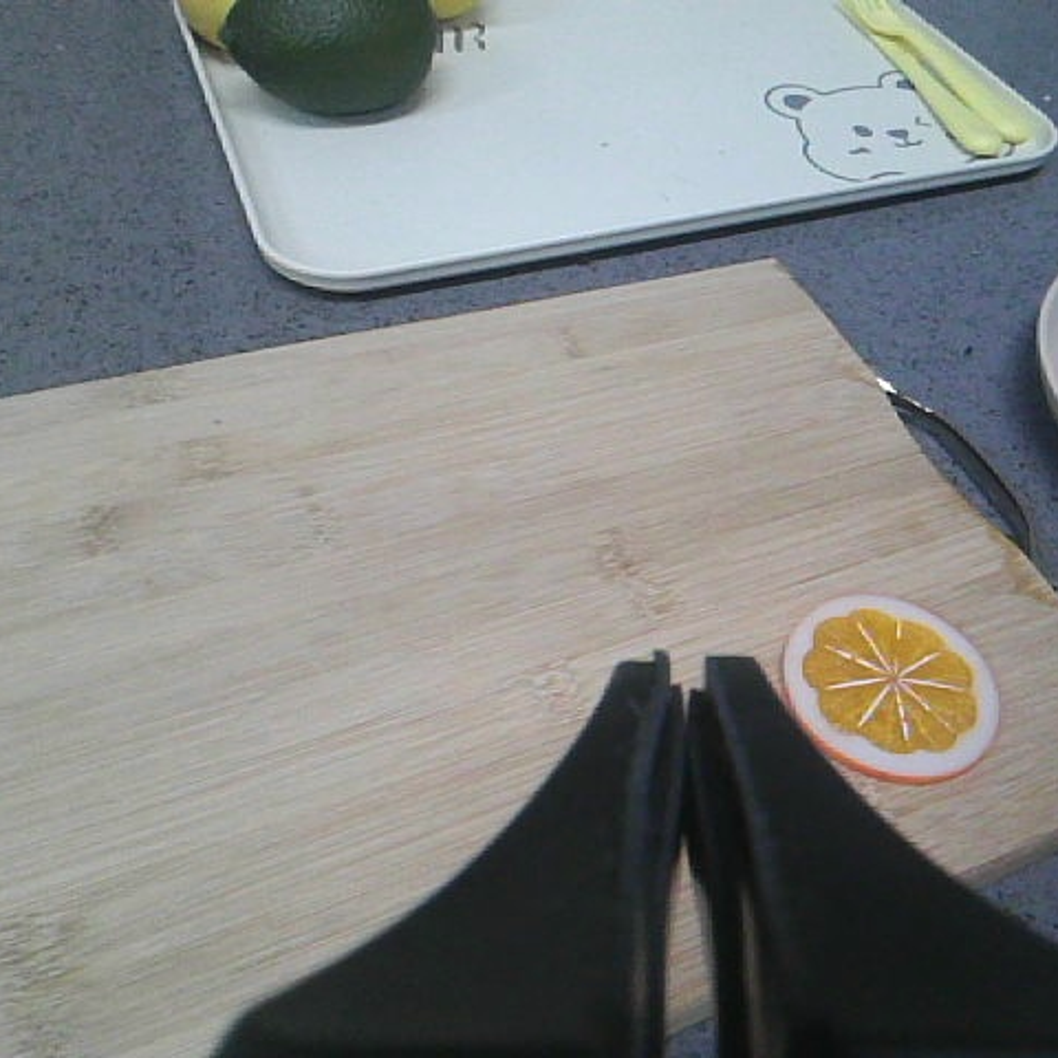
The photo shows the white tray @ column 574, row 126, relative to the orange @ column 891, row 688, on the left.
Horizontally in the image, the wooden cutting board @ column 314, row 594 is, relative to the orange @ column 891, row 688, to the left.
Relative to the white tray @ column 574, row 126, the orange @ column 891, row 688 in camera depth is closer.
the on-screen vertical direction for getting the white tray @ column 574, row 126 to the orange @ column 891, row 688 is down
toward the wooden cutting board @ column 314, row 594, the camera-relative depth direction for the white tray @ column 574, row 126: closer
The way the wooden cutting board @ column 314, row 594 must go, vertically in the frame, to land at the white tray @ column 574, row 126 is up.
